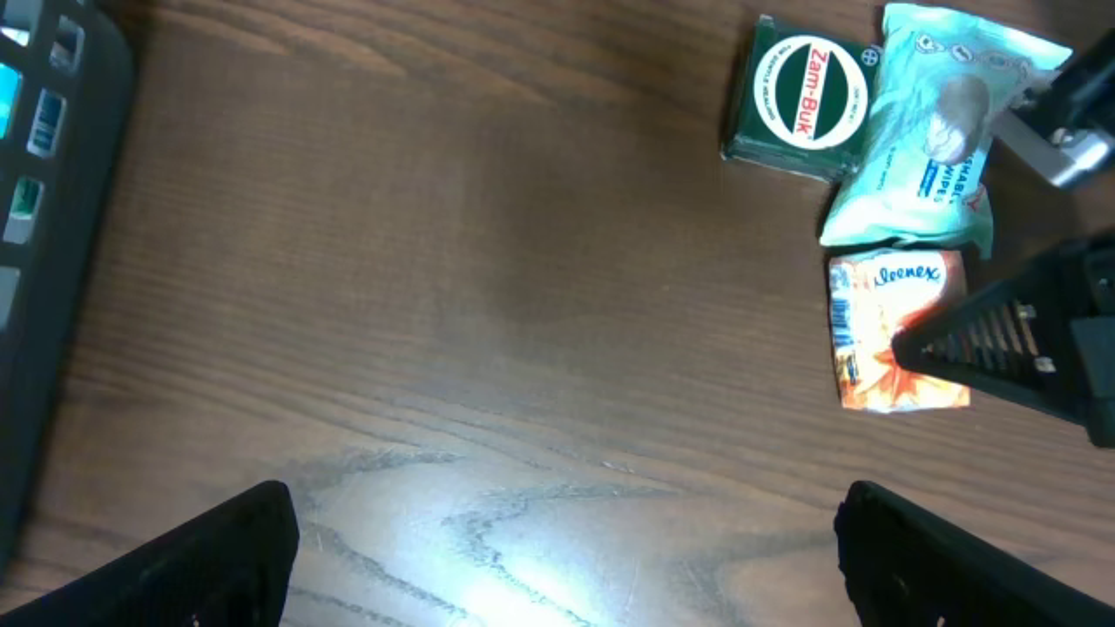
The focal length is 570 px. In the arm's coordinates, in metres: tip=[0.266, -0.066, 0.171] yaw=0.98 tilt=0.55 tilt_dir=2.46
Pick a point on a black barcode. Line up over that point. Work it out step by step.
Black barcode: pixel (842, 307)
Spot straight below the gripper: (538, 417)
Gap right in the image ≈ 0.146 m
Gap up in the image ≈ 0.055 m
Image right, in the arm's axes = (cos(yaw), sin(yaw)) = (cos(0.98), sin(0.98)) = (0.557, 0.830)
Image up, in the arm's axes = (-sin(yaw), cos(yaw)) = (-0.830, 0.557)
Move = gap right · image right + gap up · image up = 0.146 · (0.557, 0.830) + 0.055 · (-0.830, 0.557) = (0.036, 0.152) m
Goal = tip + move = (0.266, -0.066) + (0.036, 0.152) = (0.302, 0.086) m
Distance to move = √(0.036² + 0.152²) = 0.156 m
Lined up already (within 0.02 m)? 0.156 ≥ 0.02, so no
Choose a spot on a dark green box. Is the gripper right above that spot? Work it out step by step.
Dark green box: pixel (804, 89)
Spot straight below the gripper: (538, 417)
Gap right in the image ≈ 0.124 m
Gap up in the image ≈ 0.156 m
Image right, in the arm's axes = (cos(yaw), sin(yaw)) = (cos(0.98), sin(0.98)) = (0.557, 0.830)
Image up, in the arm's axes = (-sin(yaw), cos(yaw)) = (-0.830, 0.557)
Move = gap right · image right + gap up · image up = 0.124 · (0.557, 0.830) + 0.156 · (-0.830, 0.557) = (-0.060, 0.190) m
Goal = tip + move = (0.266, -0.066) + (-0.060, 0.190) = (0.206, 0.124) m
Distance to move = √((-0.060)² + 0.190²) = 0.199 m
Lined up (within 0.02 m)? 0.199 ≥ 0.02, so no
